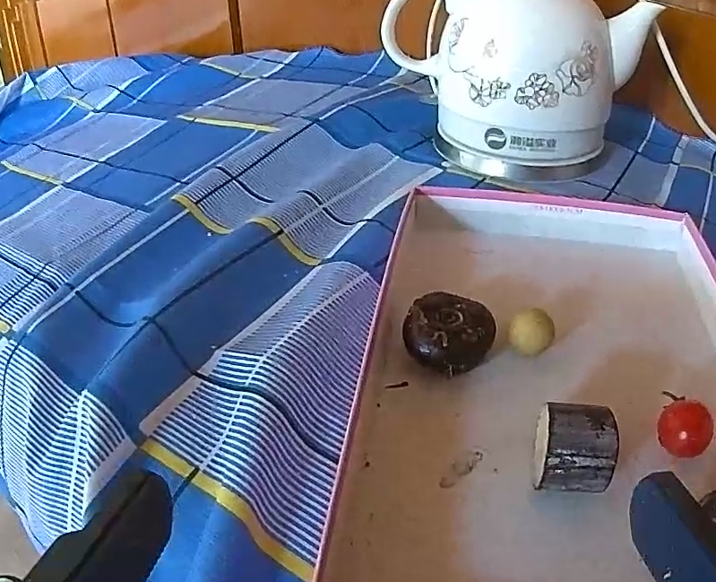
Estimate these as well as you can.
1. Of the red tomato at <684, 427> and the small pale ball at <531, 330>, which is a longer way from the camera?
the small pale ball
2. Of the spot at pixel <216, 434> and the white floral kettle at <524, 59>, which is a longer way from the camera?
the white floral kettle at <524, 59>
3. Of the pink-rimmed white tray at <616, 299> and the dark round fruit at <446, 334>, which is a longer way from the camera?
the pink-rimmed white tray
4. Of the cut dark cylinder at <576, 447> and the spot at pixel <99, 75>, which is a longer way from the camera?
the spot at pixel <99, 75>
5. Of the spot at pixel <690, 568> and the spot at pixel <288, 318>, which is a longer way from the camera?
the spot at pixel <288, 318>
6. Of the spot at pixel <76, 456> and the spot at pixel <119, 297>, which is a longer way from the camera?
the spot at pixel <119, 297>
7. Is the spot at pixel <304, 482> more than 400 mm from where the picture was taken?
no
